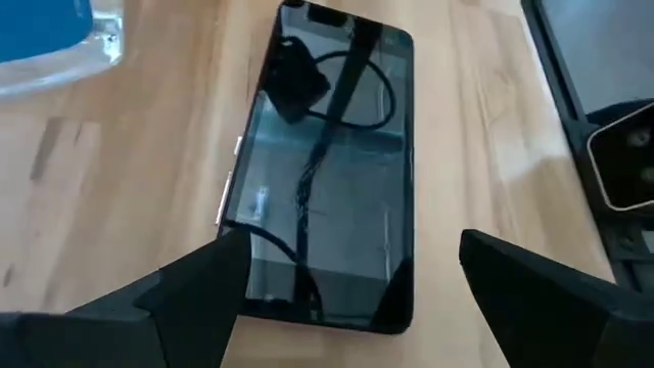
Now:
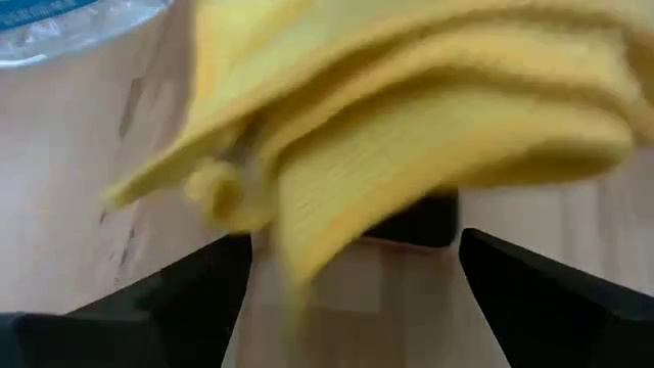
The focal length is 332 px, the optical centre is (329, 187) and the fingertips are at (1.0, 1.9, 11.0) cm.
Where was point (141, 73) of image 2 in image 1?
[58, 112]
